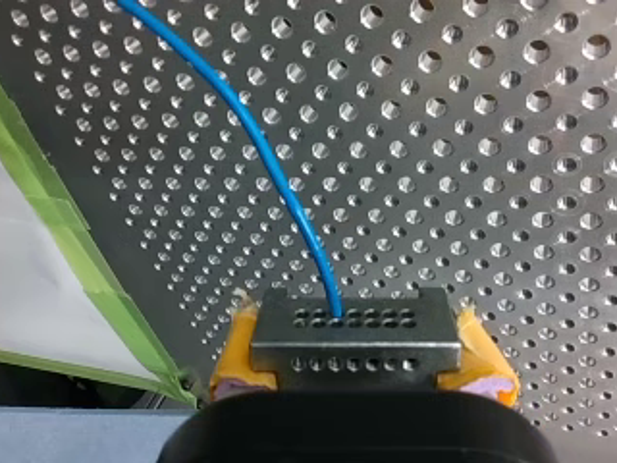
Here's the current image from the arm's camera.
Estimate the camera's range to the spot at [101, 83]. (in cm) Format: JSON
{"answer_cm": 30.7}
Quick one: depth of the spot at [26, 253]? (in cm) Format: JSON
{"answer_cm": 46.8}
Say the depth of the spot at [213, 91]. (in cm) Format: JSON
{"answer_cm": 28.3}
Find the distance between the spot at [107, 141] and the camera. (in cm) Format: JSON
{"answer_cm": 33.8}
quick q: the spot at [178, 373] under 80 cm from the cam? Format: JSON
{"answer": true}
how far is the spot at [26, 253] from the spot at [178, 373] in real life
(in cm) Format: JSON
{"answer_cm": 15.5}
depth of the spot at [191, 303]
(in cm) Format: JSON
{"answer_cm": 42.1}
